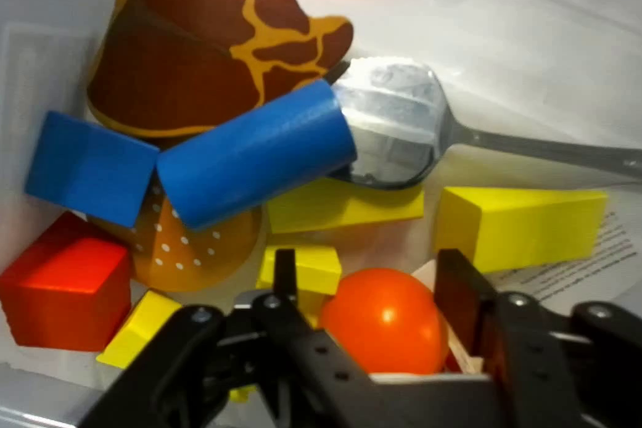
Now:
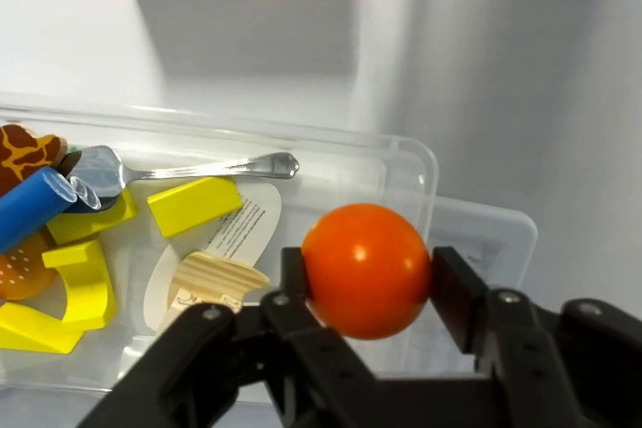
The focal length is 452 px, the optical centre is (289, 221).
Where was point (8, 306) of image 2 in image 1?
[151, 300]
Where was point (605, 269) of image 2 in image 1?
out of view
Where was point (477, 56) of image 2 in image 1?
out of view
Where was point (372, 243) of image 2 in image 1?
out of view
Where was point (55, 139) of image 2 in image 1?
[346, 28]
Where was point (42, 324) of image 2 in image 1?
hidden
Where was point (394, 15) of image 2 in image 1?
out of view
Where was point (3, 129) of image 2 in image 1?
out of view
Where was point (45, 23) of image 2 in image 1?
out of view
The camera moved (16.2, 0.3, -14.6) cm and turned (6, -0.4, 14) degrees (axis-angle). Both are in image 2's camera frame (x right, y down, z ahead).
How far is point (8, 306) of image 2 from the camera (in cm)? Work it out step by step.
Match in image 1: (151, 300)
Lens distortion: small
Without the rotation = (151, 300) rotated by (-6, 0.4, -14) degrees = (180, 381)
Parallax in x = 180 - 8 = 172 px
Pixels from centre = 180 - 289 = -109 px
Depth = (focal length · move right - pixels from centre · move ahead) / parallax = (452 · 16.2 - (-109) · (-14.6)) / 172 = (7322.4 - 1591.4) / 172 = 5731 / 172 = 33.3 cm
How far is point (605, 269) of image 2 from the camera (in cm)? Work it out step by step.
Match in image 1: out of view, so can't triangulate
Depth ≈ 37.6 cm
